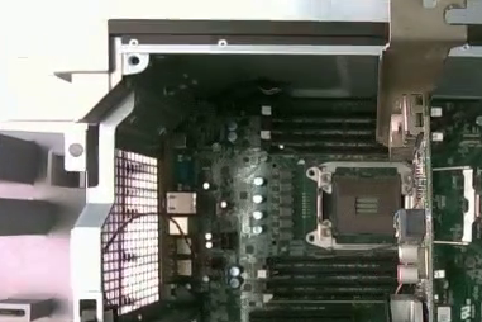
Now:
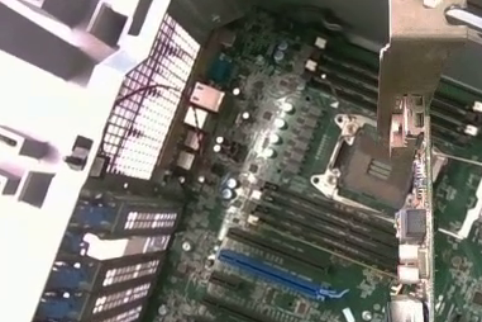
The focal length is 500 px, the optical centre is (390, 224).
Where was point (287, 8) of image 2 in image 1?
[223, 90]
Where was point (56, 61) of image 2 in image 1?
[30, 223]
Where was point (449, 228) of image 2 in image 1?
[452, 236]
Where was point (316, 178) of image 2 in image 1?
[311, 235]
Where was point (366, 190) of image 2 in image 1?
[361, 229]
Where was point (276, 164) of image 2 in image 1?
[269, 237]
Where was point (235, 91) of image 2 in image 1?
[205, 186]
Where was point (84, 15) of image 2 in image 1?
[39, 168]
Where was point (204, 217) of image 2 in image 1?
[222, 312]
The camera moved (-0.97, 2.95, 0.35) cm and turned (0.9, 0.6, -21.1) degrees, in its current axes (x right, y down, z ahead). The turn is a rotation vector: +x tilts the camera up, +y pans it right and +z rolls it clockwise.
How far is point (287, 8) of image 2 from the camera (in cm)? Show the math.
Same point in image 1: (223, 90)
Lens distortion: small
Corrected for the turn = (223, 90) rotated by (-0.9, -0.6, 21.1) degrees = (276, 46)
Parallax in y = 46 - 8 = 38 px
Pixels from centre = 46 - 224 = -178 px
Depth = (focal length · move down - pixels from centre · move ahead) / parallax = (500 · 2.95 - (-178) · 0.35) / 38 = (1475 - (-62.3)) / 38 = 1537.3 / 38 = 40.5 cm
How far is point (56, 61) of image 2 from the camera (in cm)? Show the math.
Same point in image 1: (30, 223)
Lens distortion: too large to triangulate
Depth ≈ 41.0 cm
